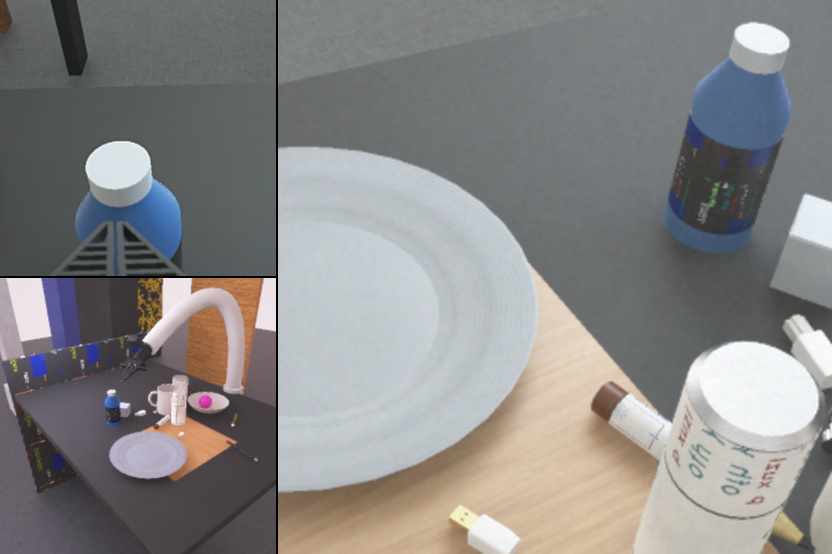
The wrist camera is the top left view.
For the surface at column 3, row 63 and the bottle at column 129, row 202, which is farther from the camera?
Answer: The surface at column 3, row 63
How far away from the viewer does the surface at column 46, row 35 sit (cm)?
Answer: 186.6 centimetres
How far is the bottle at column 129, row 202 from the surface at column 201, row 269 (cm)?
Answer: 13.3 centimetres
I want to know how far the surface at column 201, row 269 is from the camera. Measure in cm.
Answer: 30.3 centimetres
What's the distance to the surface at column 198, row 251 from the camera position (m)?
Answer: 0.313 metres
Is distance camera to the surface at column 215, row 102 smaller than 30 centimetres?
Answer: No
